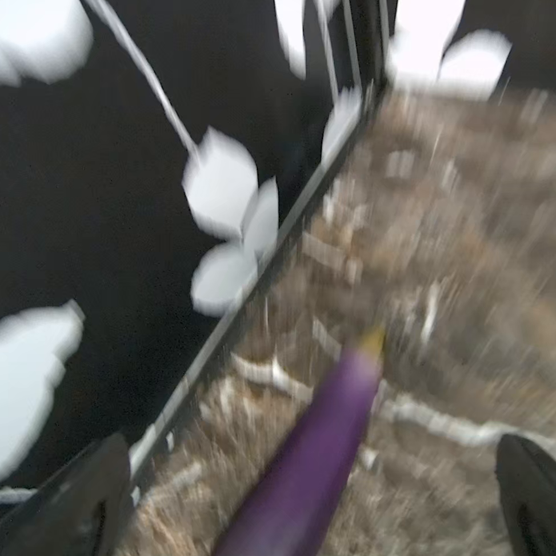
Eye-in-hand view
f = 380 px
> How far apart are the jaw tips and the purple eggplant?
around 15.1 centimetres
